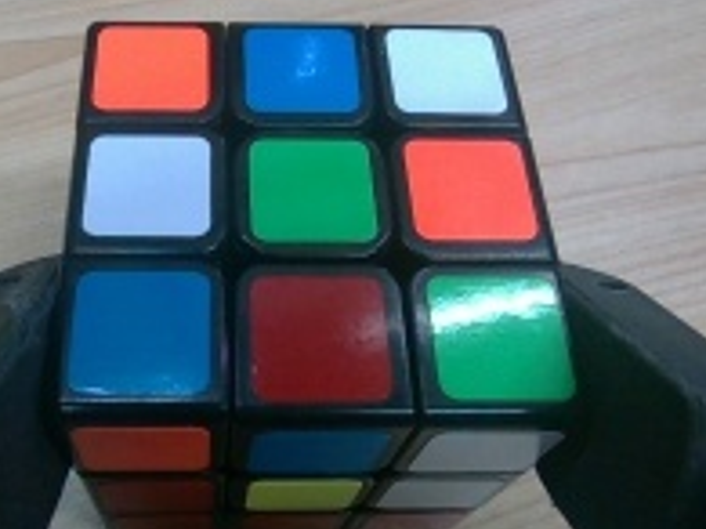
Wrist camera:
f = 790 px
Q1. Tell me the distance from the camera to the point at 479,172. Report lengths in inches. Round it.
A1. 4 inches

Q2. Please compute the straight-line distance between the point at 153,45 and the point at 439,443. Report lengths in inches. Round it.
A2. 2 inches

Q3. If you measured straight from the point at 479,172 to the point at 508,360 with a ruler, what would you get (inches)? Round it.
A3. 1 inch

